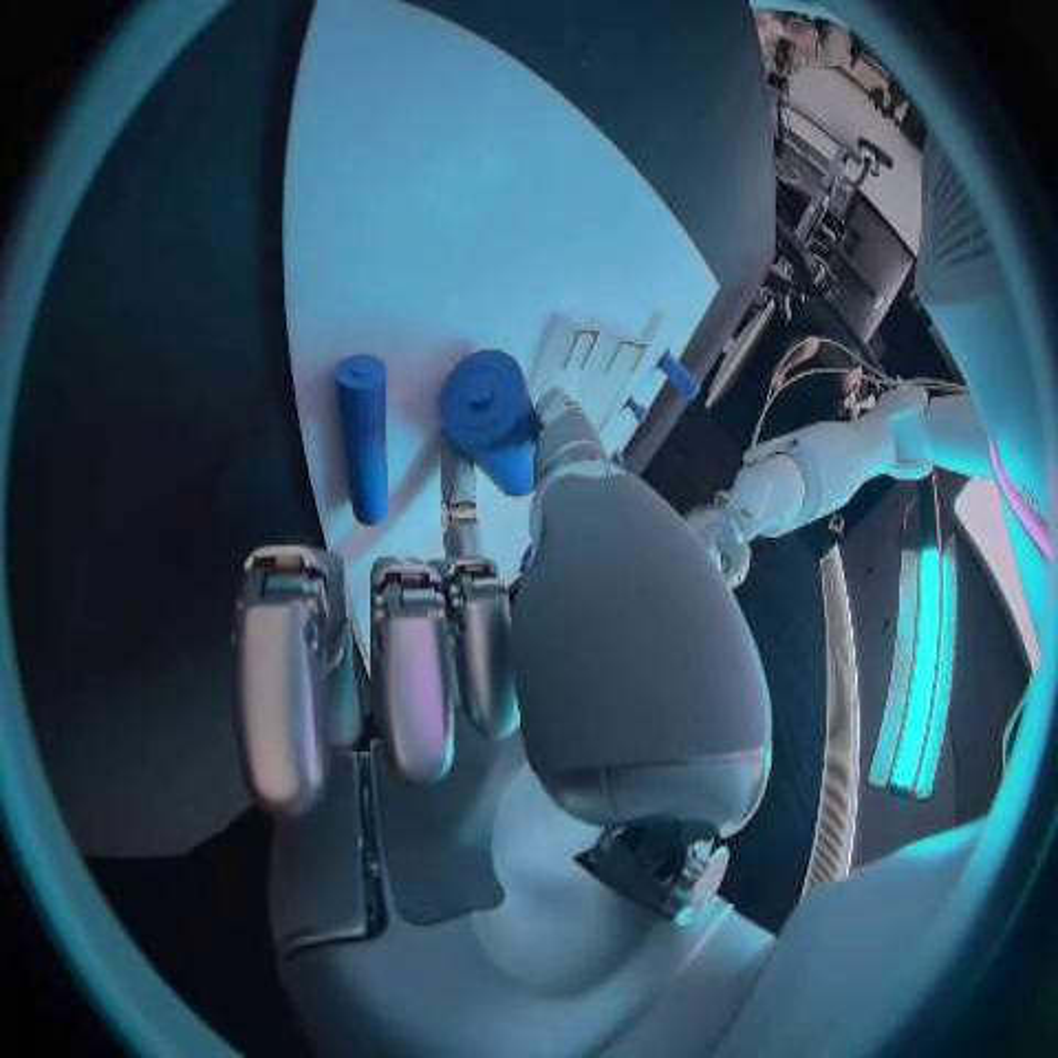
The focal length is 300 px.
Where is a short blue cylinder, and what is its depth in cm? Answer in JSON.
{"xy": [490, 413], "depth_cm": 10.7}
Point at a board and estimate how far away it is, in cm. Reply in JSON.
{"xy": [486, 201], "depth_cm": 6.8}
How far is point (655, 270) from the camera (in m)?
0.150
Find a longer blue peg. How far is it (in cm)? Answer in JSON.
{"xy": [362, 435], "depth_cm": 7.6}
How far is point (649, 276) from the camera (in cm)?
15.0
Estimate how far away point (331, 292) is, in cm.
5.7
